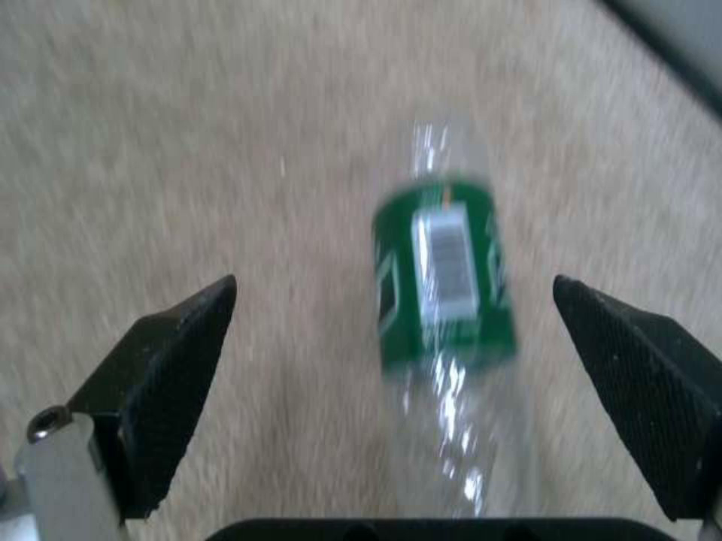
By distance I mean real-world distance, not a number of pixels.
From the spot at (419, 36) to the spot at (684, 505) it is 25.0 cm.
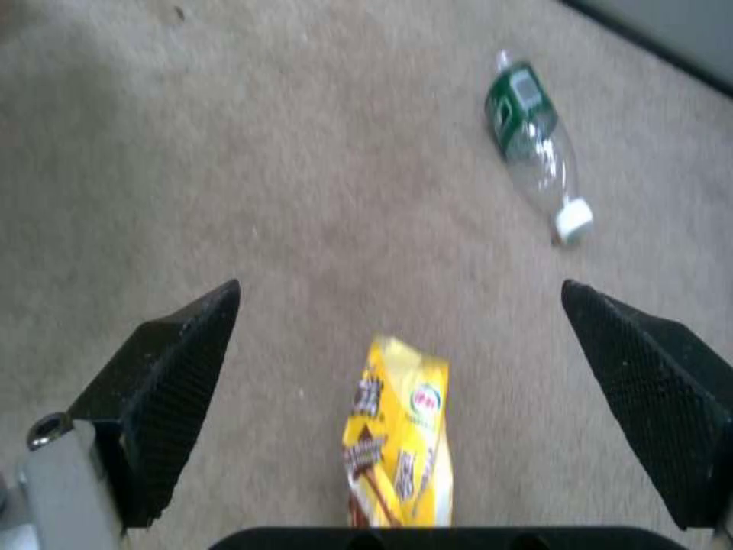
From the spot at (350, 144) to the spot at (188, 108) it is 14.6 cm.
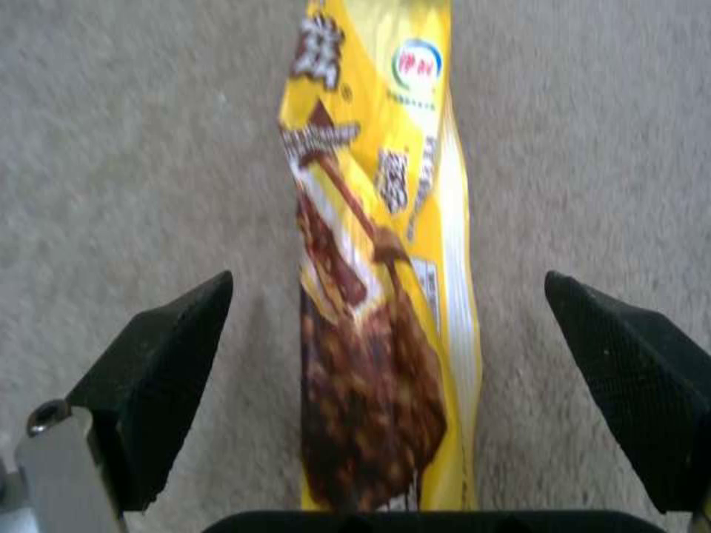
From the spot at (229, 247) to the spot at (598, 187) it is 16.1 cm.
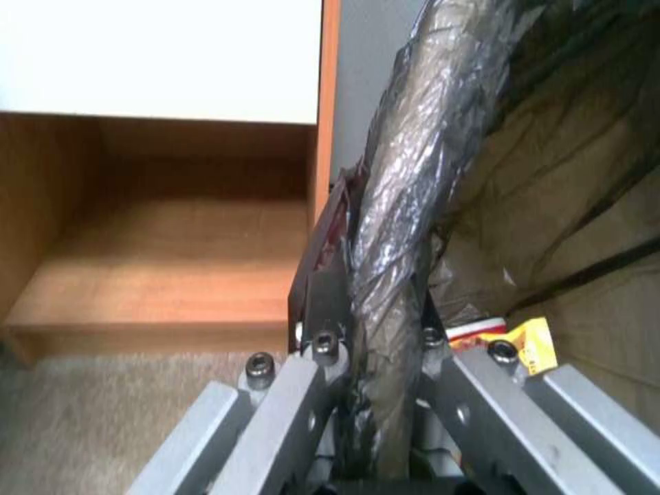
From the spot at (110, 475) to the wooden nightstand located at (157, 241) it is 23.8 cm.
